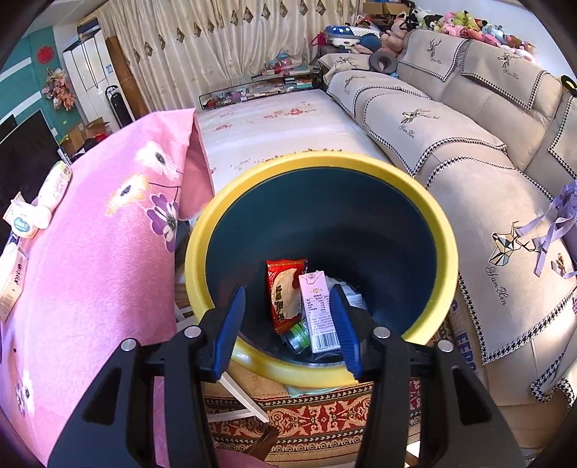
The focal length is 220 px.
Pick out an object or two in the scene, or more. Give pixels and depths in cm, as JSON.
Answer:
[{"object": "carton", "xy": [319, 310], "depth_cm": 28.6}, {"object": "red packet", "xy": [285, 292], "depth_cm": 33.3}, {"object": "bin", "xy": [274, 364], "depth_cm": 11.9}]

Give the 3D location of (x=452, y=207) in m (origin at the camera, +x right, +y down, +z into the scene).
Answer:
(0.503, -0.085, 0.531)

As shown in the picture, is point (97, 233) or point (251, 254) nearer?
point (97, 233)

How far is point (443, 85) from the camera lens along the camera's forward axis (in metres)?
0.901

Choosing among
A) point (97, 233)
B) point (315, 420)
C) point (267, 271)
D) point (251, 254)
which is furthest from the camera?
point (315, 420)

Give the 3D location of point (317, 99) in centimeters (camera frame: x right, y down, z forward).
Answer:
(27.3, -120.2, 168.5)

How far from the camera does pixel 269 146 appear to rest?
1.230 metres

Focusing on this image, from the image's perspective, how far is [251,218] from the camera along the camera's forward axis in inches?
10.20

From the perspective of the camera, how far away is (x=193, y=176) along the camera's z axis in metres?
0.478

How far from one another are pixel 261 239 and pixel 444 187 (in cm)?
61.6

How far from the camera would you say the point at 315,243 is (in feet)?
1.105

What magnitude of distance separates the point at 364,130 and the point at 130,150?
125.4 cm

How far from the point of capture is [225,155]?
49.07 inches

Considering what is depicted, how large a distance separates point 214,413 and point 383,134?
139.9 cm

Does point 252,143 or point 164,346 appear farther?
point 252,143

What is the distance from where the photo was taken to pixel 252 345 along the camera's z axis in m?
0.135

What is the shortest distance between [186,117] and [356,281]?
1.373ft

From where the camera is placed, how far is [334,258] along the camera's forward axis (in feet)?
1.175
